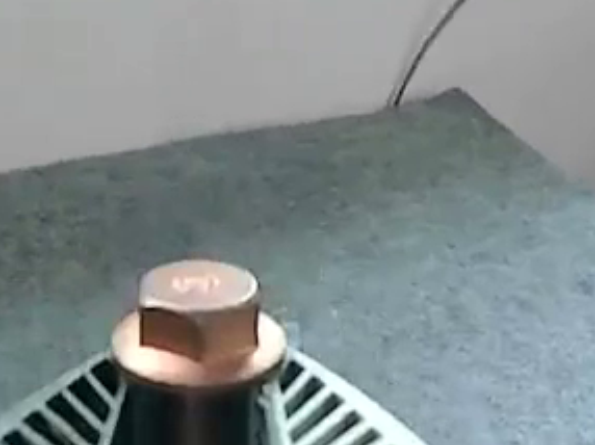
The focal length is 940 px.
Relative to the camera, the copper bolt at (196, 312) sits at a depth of 4.2 inches.
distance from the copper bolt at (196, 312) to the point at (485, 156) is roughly 23.9 inches
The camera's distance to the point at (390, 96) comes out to 28.0 inches.
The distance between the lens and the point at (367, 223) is 22.6 inches.
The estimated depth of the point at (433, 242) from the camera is 22.6 inches.
